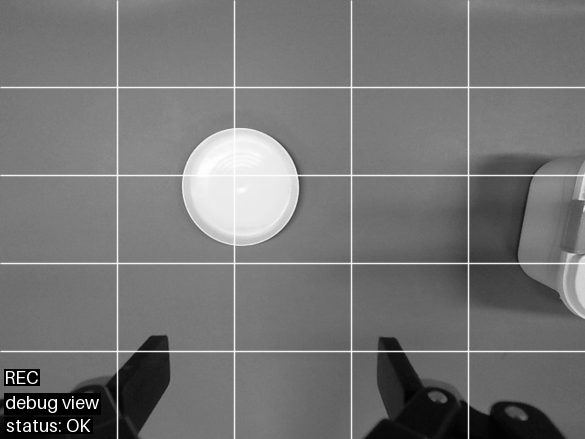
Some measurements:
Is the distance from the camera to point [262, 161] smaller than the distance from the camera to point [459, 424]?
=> no
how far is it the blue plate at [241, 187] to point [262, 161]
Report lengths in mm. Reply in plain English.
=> Just about 53 mm.
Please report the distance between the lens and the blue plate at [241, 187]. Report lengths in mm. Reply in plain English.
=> Close to 571 mm.
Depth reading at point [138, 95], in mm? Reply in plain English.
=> Approximately 561 mm.
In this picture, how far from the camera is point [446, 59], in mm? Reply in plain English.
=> 549 mm.
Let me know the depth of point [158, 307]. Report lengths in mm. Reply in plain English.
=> 603 mm.
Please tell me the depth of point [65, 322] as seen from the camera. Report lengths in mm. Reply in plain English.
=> I'd say 608 mm.
